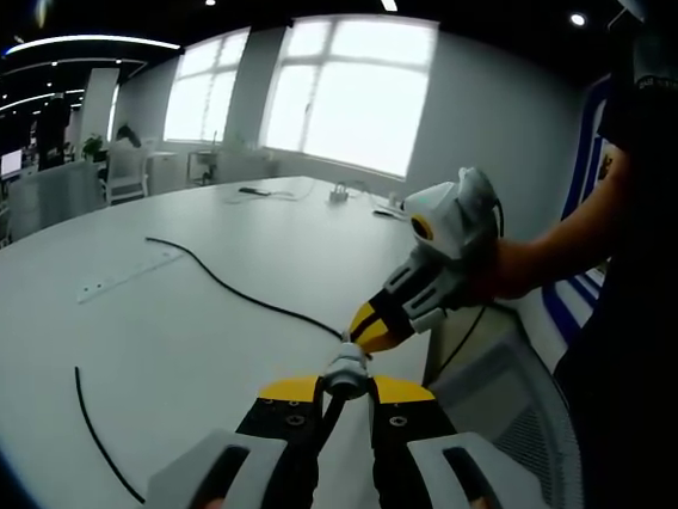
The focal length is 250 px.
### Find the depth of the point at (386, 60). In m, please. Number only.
2.054

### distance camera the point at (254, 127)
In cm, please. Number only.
281.4

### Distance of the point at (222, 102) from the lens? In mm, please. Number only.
2985

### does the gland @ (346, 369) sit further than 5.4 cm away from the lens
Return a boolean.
true

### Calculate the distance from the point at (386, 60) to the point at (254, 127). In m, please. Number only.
1.781

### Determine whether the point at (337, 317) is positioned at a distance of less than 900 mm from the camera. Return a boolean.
true

